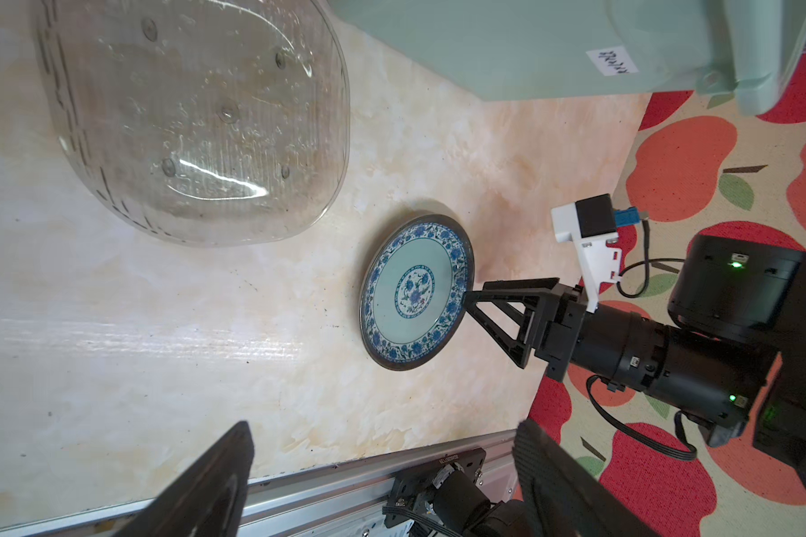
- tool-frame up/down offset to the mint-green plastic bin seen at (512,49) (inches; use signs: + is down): -5
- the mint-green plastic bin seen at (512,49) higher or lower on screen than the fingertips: higher
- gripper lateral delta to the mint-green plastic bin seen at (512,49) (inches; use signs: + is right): 3
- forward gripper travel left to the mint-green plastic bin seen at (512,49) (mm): 165
